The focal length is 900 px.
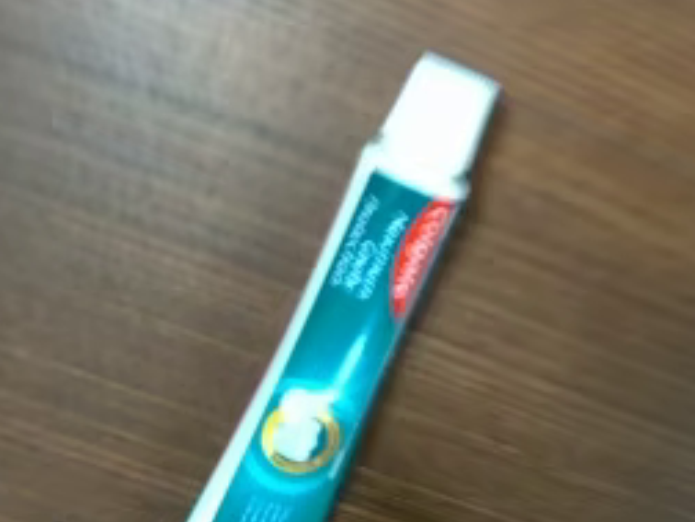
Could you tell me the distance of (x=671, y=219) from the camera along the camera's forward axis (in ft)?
0.60

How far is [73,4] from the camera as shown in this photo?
186mm

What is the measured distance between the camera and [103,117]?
0.621 feet

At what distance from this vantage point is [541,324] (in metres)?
0.19

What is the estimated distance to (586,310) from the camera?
0.612 ft

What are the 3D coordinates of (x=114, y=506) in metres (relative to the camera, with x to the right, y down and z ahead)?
(-0.051, 0.054, 0.202)

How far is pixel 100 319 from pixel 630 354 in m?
0.11

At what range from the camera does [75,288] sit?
19.5 centimetres

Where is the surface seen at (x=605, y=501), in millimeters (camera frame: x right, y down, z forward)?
(56, 52, 192)

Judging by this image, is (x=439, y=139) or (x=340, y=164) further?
(x=340, y=164)

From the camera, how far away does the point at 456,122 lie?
163 millimetres

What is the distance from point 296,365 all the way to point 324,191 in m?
0.04

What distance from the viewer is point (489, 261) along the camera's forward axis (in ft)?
0.61

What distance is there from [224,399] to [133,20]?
0.267ft

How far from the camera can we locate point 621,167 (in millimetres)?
182

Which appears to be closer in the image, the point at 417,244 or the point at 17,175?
the point at 417,244

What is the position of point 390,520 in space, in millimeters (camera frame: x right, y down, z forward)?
(10, 57, 197)

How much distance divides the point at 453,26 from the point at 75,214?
8.8cm

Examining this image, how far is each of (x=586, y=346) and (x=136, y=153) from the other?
10.3 centimetres
